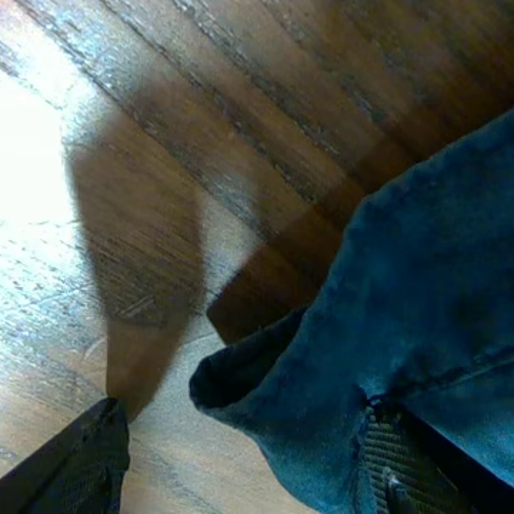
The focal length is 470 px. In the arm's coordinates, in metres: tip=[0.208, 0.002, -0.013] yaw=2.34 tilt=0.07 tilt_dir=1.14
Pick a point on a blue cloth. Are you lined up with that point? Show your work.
Blue cloth: pixel (503, 314)
Spot straight below the gripper: (243, 421)
Gap right in the image ~ 0.045 m
Gap up in the image ~ 0.029 m
Image right, in the arm's axes = (cos(yaw), sin(yaw)) = (cos(2.34), sin(2.34)) = (-0.696, 0.718)
Image up, in the arm's axes = (-sin(yaw), cos(yaw)) = (-0.718, -0.696)
Move = gap right * image right + gap up * image up = 0.045 * (-0.696, 0.718) + 0.029 * (-0.718, -0.696) = (-0.052, 0.012) m
New position = tip + move = (0.208, 0.002) + (-0.052, 0.012) = (0.156, 0.014) m
Distance to move = sqrt((-0.052)**2 + 0.012**2) = 0.053 m
Lined up (within 0.02 m)? 0.053 >= 0.02, so no
